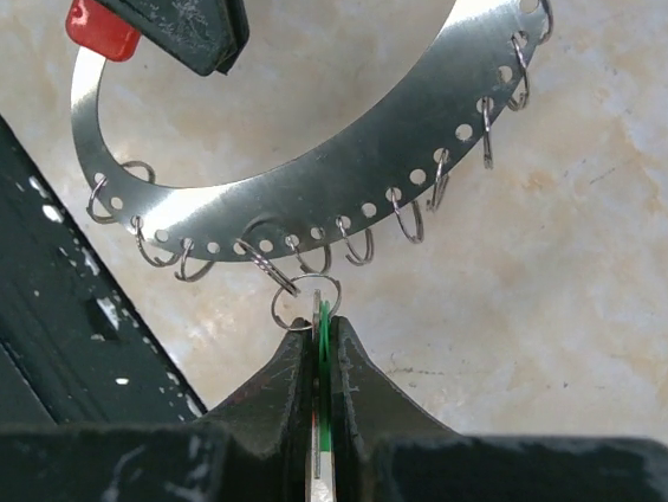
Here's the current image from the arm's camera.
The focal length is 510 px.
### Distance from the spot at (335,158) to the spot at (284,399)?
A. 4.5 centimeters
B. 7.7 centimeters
B

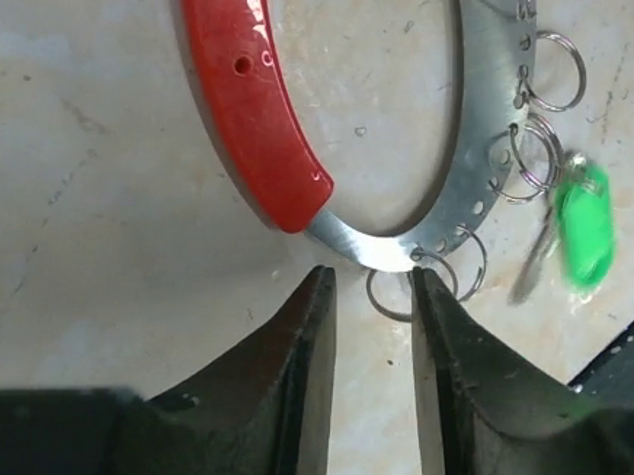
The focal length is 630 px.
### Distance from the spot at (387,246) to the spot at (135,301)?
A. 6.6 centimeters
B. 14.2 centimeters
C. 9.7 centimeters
A

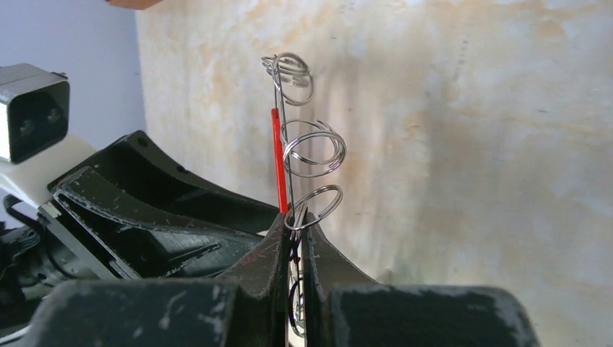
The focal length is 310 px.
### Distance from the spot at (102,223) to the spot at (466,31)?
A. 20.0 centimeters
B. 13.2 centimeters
A

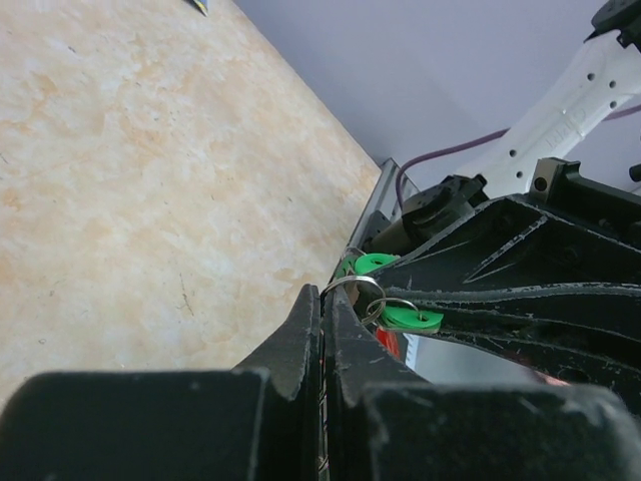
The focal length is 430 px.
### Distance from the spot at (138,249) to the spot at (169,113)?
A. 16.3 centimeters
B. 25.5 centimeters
A

